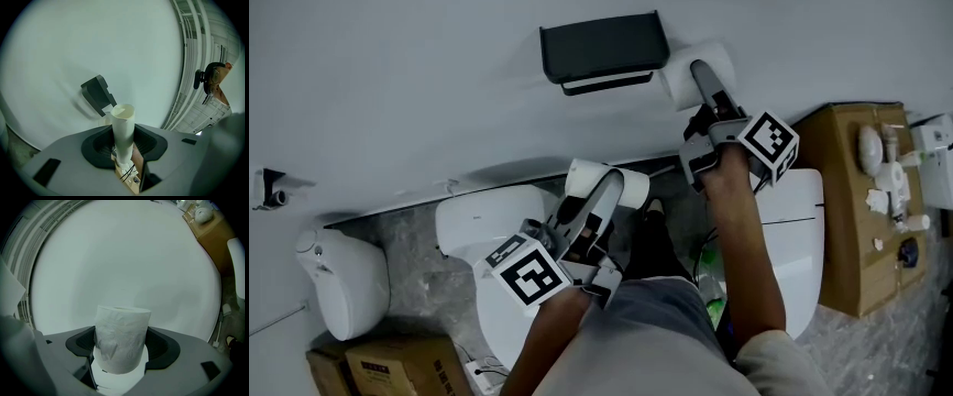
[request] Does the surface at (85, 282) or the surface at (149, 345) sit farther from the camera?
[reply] The surface at (85, 282)
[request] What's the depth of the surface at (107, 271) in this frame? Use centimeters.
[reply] 16.8 cm
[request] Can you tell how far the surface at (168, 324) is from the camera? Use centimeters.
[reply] 16.0 cm
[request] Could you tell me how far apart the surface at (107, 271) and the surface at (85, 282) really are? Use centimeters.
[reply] 8.2 cm
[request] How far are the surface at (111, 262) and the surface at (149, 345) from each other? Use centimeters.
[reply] 21.5 cm
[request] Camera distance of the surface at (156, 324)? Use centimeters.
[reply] 16.4 cm
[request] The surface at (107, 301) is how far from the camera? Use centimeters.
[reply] 17.4 cm
